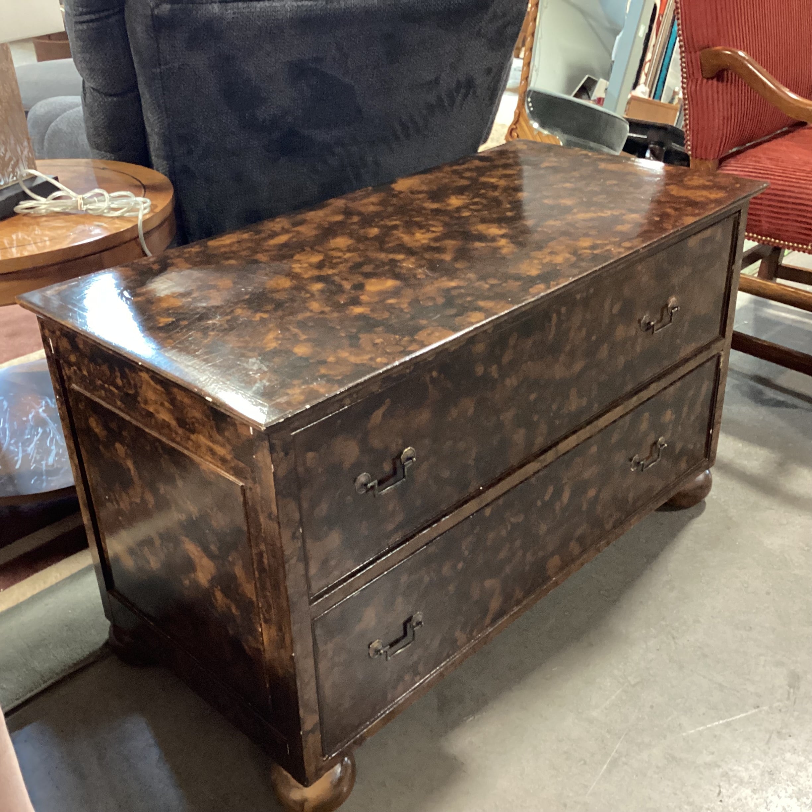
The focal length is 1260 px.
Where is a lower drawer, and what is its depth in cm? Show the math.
Location: (502, 555)
Endpoints: (320, 695), (716, 373)
Span in pixels = √((716 − 320)² + (695 − 373)²) = 510 px
Real span ≈ 80.9 cm
Distance from the camera = focal length × real span / span in pixels = 1260 × 80.9 / 510 = 199.9 cm
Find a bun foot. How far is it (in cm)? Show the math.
Location: (127, 648)
Endpoints: (108, 632), (154, 664)
Span in pixels = √((154 − 108)² + (664 − 632)²) = 56 px
Real span ≈ 9.6 cm
Distance from the camera = focal length × real span / span in pixels = 1260 × 9.6 / 56 = 216.0 cm
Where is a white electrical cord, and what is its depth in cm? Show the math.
Location: (87, 205)
Endpoints: (20, 185), (149, 213)
Span in pixels = √((149 − 20)² + (213 − 185)²) = 132 px
Real span ≈ 21.7 cm
Distance from the camera = focal length × real span / span in pixels = 1260 × 21.7 / 132 = 207.1 cm
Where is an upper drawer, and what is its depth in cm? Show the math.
Location: (499, 399)
Endpoints: (304, 523), (730, 256)
Span in pixels = √((730 − 304)² + (523 − 256)²) = 503 px
Real span ≈ 74.0 cm
Distance from the camera = focal length × real span / span in pixels = 1260 × 74.0 / 503 = 185.4 cm
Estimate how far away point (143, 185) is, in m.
2.162
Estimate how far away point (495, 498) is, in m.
1.944
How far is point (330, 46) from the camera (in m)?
2.189
